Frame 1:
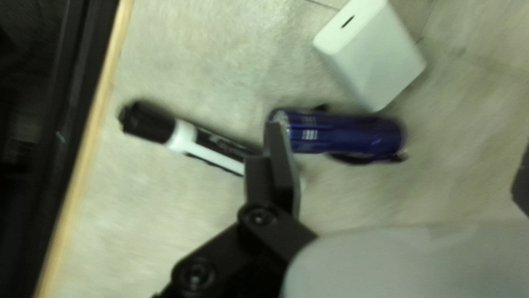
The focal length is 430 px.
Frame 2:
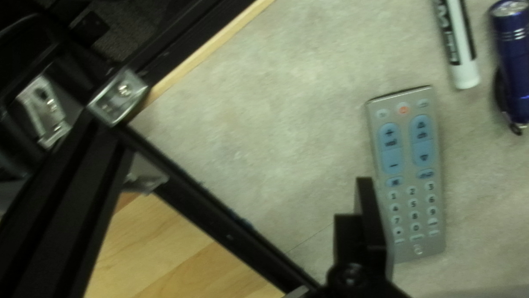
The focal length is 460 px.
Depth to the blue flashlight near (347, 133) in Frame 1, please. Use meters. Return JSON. {"value_m": 0.248}
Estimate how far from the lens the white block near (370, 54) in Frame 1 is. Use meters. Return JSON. {"value_m": 0.224}
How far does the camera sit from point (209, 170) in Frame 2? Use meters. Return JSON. {"value_m": 0.343}
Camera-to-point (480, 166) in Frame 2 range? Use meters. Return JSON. {"value_m": 0.358}
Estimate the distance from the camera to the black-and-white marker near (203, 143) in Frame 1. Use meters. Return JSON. {"value_m": 0.220}
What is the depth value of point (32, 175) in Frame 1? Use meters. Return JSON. {"value_m": 0.210}
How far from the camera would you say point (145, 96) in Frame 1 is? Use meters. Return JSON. {"value_m": 0.211}
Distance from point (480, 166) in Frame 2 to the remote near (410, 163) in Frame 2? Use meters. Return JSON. {"value_m": 0.078}
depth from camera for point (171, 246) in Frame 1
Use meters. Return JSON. {"value_m": 0.270}
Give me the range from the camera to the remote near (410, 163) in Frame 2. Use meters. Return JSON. {"value_m": 0.324}
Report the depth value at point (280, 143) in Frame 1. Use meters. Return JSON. {"value_m": 0.133}
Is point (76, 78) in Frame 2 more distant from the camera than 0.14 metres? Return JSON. {"value": true}
